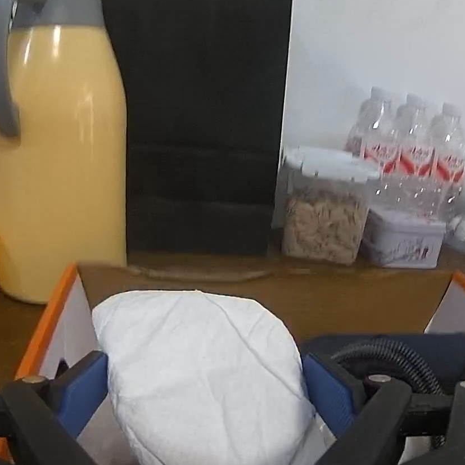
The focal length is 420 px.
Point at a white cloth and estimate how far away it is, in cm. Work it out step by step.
Location: (206, 386)
Endpoints: (111, 402), (299, 360)
Size in pixels = √((299 - 111)² + (402 - 360)²) = 193 px
Real size ≈ 6.8 cm
Depth = focal length · real size / size in pixels = 420 · 6.8 / 193 = 14.8 cm
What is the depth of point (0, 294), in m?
0.38
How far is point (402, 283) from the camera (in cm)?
33.2
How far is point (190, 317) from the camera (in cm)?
16.3
